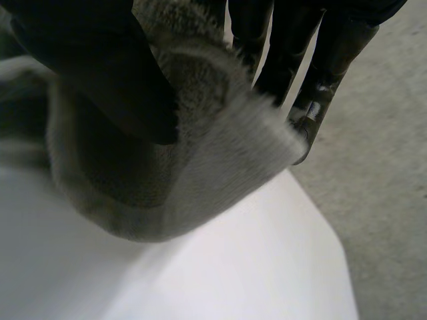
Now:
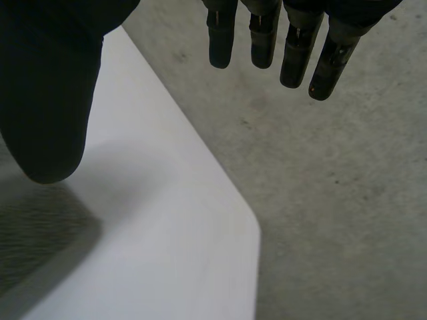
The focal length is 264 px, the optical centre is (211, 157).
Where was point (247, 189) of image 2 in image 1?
[326, 206]
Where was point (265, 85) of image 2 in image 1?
[342, 103]
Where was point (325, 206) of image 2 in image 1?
[414, 223]
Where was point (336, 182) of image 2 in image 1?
[425, 196]
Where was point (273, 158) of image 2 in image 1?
[353, 173]
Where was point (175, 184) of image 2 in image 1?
[272, 192]
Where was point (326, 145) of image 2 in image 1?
[411, 157]
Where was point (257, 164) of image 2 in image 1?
[335, 180]
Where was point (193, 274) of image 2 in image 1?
[305, 274]
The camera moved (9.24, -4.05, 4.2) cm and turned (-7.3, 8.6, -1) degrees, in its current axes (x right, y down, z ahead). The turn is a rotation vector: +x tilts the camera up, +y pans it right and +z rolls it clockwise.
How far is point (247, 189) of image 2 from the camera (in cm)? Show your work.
Same point in image 1: (326, 206)
Lens distortion: small
Without the rotation = (326, 206) rotated by (7.3, -8.6, 1) degrees = (280, 172)
Shift in x = 280 - 247 = 33 px
Pixels from centre = 280 - 211 = 69 px
Depth = (focal length * move right - pixels from centre * move ahead) / shift = (264 * 9.24 - 69 * 4.2) / 33 = (2439.36 - 289.8) / 33 = 2149.56 / 33 = 65.1 cm
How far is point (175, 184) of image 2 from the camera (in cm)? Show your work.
Same point in image 1: (272, 192)
Lens distortion: small
Without the rotation = (272, 192) rotated by (7.3, -8.6, 1) degrees = (231, 158)
Shift in x = 231 - 175 = 56 px
Pixels from centre = 231 - 211 = 20 px
Depth = (focal length * move right - pixels from centre * move ahead) / shift = (264 * 9.24 - 20 * 4.2) / 56 = (2439.36 - 84) / 56 = 2355.36 / 56 = 42.1 cm
